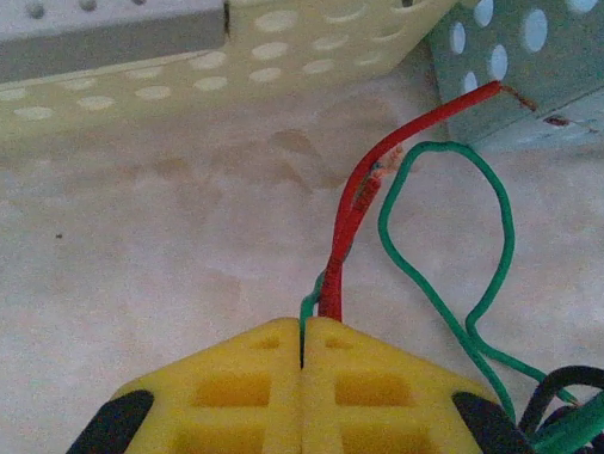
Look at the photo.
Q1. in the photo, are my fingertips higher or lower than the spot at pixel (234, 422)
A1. higher

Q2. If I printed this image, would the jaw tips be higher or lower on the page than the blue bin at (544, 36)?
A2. lower

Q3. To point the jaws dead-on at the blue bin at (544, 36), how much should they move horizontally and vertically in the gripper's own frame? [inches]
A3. 2.0 inches to the right, then 2.2 inches up

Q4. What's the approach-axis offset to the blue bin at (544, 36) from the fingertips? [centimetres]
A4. 2.9 centimetres

